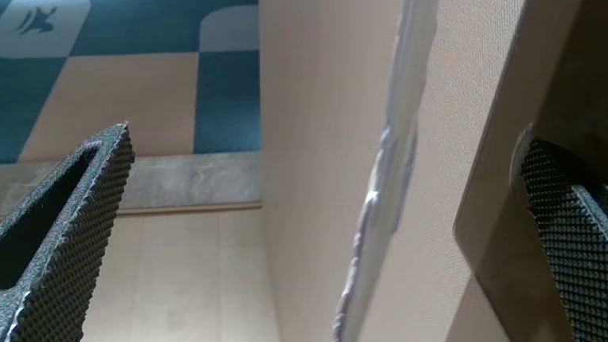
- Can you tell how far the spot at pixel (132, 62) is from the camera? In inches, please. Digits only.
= 77.1
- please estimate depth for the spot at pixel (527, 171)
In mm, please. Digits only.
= 129
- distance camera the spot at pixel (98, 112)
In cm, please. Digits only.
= 170.9
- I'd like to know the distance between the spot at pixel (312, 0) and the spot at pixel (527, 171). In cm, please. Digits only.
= 37.6
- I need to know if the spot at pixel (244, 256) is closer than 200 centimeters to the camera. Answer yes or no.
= yes
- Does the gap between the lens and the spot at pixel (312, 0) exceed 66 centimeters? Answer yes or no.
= no
